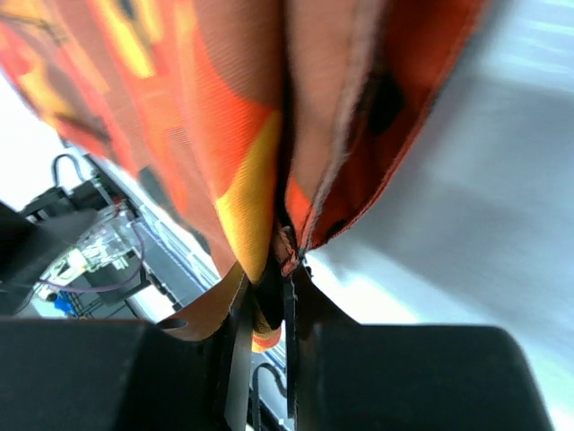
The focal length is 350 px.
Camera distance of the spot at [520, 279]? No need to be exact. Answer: 10 cm
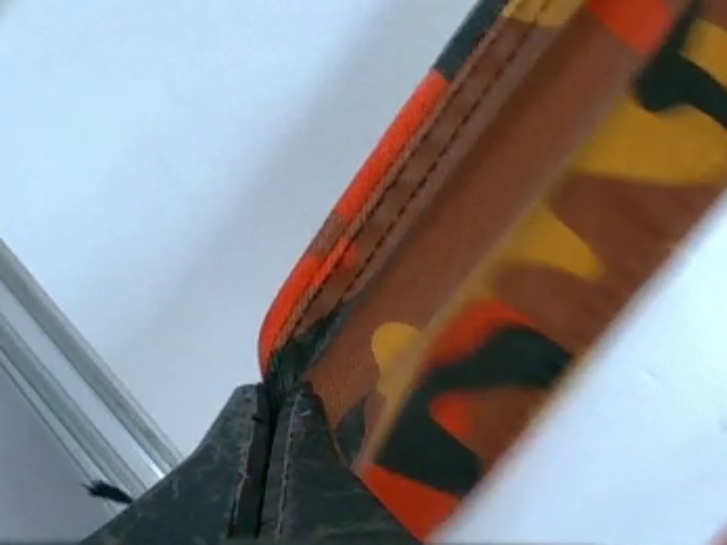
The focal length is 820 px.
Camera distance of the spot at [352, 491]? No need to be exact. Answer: 9 cm
